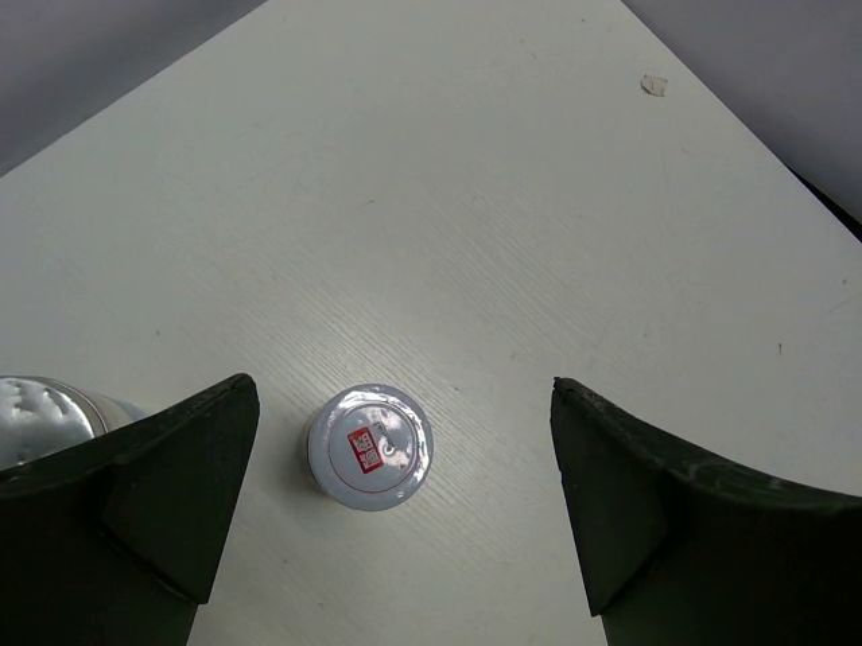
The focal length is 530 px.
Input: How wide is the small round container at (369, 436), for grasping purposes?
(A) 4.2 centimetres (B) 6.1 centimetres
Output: B
